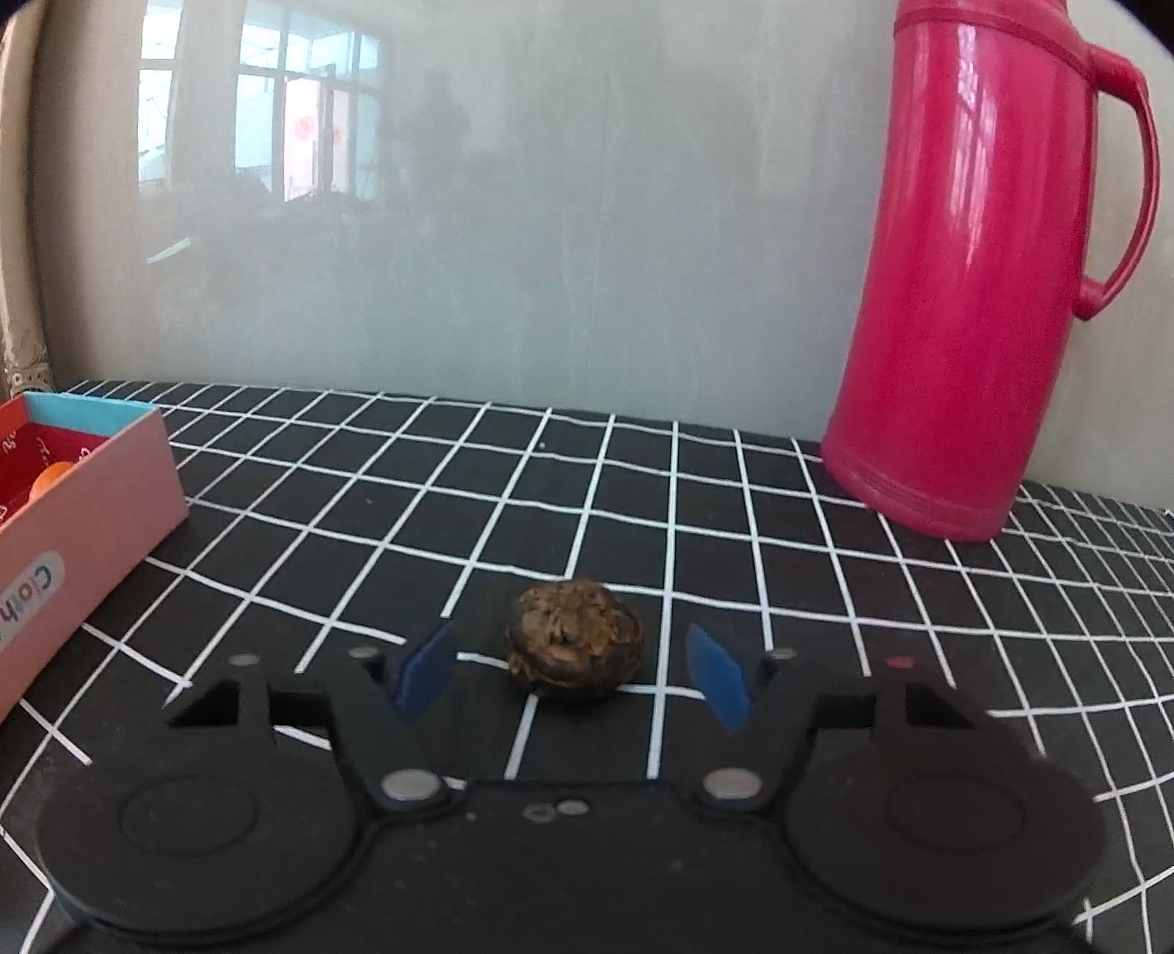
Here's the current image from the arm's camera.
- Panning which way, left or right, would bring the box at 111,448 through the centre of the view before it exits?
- Left.
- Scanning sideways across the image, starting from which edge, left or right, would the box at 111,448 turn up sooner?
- Left.
